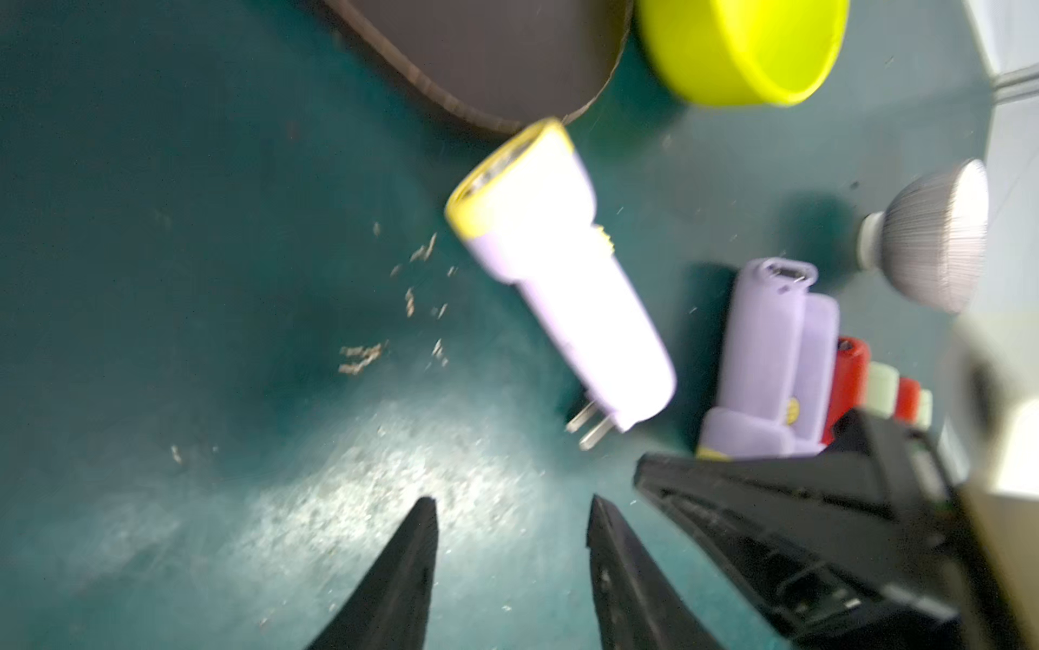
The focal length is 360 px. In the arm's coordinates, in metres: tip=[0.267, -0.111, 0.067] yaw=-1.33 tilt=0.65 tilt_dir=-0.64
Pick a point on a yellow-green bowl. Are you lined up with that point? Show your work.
Yellow-green bowl: pixel (734, 52)
Where the gripper would land if lowered straight down: (441, 441)
Offset right in the picture ≈ 0.102 m
Offset up in the picture ≈ 0.141 m
Picture right, in the arm's axes = (cos(yaw), sin(yaw)) = (cos(-1.33), sin(-1.33)) = (0.238, -0.971)
Picture up, in the arm's axes = (-sin(yaw), cos(yaw)) = (0.971, 0.238)
Move = offset right * picture right + offset up * picture up = 0.102 * (0.238, -0.971) + 0.141 * (0.971, 0.238) = (0.161, -0.065) m
Target = tip + move = (0.267, -0.111) + (0.161, -0.065) = (0.428, -0.176) m
Length of the move = sqrt(0.161^2 + (-0.065)^2) = 0.174 m
Lined up (within 0.02 m)? 0.174 >= 0.02, so no
